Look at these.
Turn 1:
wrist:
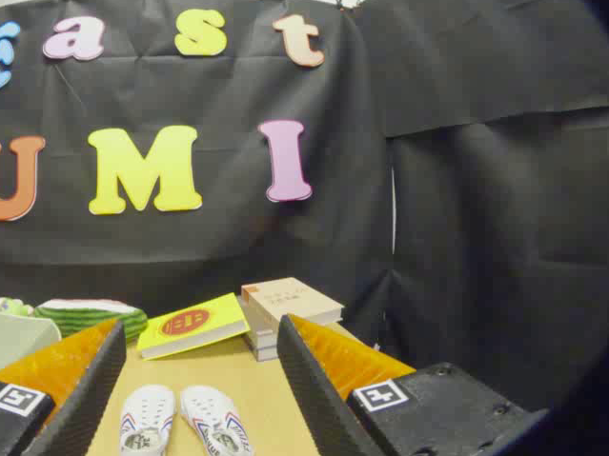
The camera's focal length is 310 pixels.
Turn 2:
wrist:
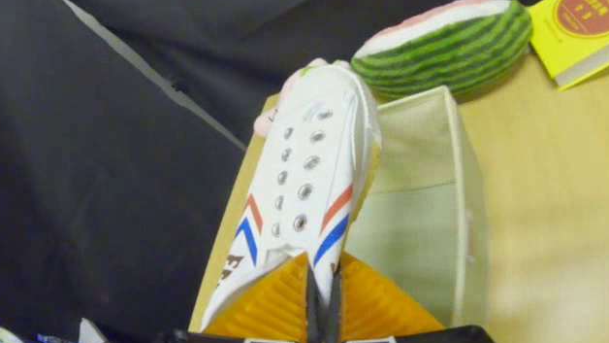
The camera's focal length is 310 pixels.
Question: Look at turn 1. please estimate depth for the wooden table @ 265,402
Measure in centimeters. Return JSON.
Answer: {"result_cm": 49.2}

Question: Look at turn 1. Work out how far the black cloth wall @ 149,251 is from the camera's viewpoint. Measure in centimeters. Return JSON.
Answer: {"result_cm": 84.1}

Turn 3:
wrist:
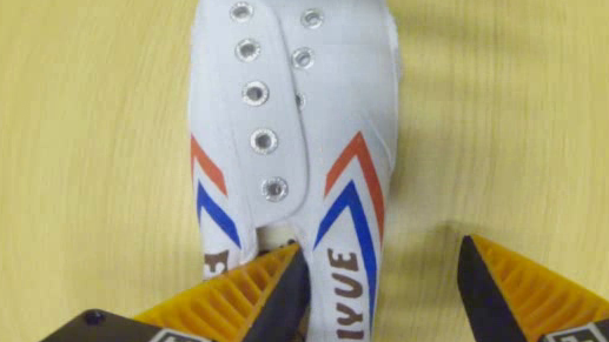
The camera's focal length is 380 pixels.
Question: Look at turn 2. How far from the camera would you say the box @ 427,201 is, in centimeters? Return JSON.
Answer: {"result_cm": 35.8}

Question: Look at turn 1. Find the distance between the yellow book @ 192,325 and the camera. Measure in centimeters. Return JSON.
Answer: {"result_cm": 65.7}

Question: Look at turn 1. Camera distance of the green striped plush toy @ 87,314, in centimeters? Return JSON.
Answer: {"result_cm": 54.0}

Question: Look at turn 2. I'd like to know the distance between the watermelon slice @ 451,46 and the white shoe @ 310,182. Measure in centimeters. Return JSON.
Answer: {"result_cm": 31.7}

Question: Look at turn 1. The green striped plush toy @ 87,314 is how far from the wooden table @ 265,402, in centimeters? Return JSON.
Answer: {"result_cm": 44.7}

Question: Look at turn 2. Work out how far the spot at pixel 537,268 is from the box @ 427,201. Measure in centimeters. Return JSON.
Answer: {"result_cm": 16.8}

